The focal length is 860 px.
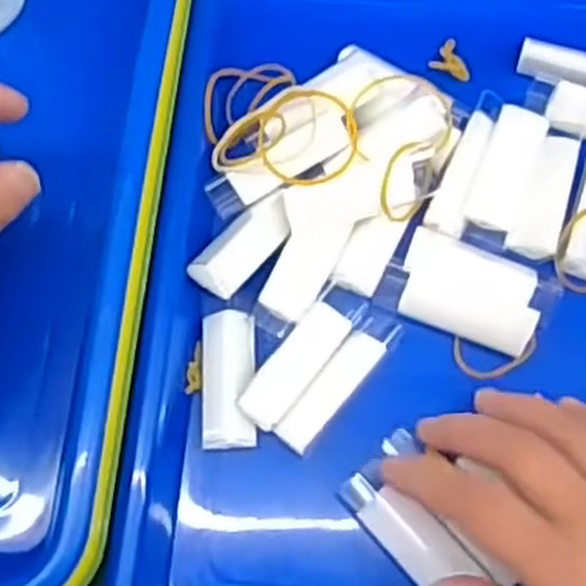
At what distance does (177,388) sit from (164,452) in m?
0.026

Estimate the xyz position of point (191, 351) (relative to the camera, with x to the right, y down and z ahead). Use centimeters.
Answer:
(-4.2, 2.4, 35.8)

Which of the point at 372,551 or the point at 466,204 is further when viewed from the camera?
the point at 466,204

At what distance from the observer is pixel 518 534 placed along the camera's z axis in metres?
0.280

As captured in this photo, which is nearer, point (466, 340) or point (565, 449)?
point (565, 449)

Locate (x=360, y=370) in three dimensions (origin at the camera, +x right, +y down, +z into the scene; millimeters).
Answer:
(27, 31, 349)

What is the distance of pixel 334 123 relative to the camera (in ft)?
1.206

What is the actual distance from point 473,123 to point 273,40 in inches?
4.23

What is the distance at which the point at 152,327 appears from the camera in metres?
0.342

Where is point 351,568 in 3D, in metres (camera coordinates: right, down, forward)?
(0.023, 0.107, 0.338)

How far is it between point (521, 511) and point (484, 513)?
1.2 centimetres

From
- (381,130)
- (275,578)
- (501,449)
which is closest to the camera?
(501,449)

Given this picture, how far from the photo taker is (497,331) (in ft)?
1.185

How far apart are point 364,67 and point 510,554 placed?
0.215 meters

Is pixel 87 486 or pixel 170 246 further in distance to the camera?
pixel 170 246

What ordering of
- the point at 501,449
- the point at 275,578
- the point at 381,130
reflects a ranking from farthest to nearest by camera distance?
the point at 381,130 → the point at 275,578 → the point at 501,449

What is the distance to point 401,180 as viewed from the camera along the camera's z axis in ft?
1.170

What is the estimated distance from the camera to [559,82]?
0.388 metres

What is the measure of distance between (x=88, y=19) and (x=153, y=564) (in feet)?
0.856

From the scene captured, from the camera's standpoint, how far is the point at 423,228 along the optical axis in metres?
0.381

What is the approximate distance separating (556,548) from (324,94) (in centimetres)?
20.4

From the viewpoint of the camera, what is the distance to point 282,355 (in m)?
0.348

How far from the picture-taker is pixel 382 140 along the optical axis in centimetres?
37.2
